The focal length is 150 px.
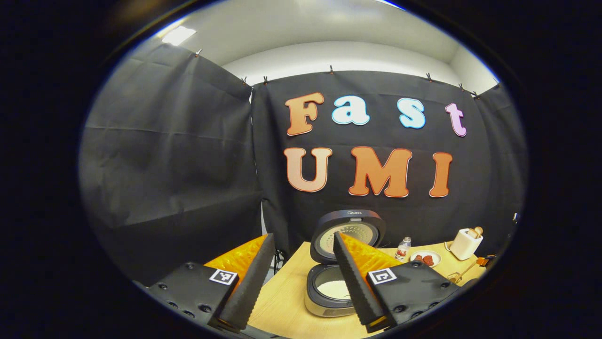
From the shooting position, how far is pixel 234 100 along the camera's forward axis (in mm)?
858

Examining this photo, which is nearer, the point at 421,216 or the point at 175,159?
the point at 175,159

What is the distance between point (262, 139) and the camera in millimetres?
1027

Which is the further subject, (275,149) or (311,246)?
(275,149)

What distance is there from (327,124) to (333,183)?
1.358ft

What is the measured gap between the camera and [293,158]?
96.0 centimetres

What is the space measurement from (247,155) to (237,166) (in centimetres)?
13.7

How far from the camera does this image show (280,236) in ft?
3.600

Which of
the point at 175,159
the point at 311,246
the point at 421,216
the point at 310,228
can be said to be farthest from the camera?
the point at 310,228

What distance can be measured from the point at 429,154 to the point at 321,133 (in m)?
0.694

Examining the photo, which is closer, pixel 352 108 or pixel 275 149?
pixel 352 108

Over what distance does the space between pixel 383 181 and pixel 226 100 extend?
1.113 metres

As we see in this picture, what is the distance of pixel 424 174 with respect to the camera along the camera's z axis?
26.03 inches

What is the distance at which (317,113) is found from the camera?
896 mm

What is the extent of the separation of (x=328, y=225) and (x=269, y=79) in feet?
4.142

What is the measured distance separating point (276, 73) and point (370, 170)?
111.6 centimetres

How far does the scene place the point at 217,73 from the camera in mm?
651

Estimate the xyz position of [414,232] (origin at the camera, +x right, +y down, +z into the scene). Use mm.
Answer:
(709, 440, 674)

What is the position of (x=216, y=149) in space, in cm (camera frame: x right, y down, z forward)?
(-47.0, -13.7, 72.6)

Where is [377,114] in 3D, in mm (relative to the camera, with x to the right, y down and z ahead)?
(457, -383, 760)

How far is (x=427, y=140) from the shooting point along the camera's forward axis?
0.646 metres

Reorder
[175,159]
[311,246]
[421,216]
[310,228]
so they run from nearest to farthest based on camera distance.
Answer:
[311,246] < [175,159] < [421,216] < [310,228]

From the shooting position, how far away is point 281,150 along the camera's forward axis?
3.308 feet
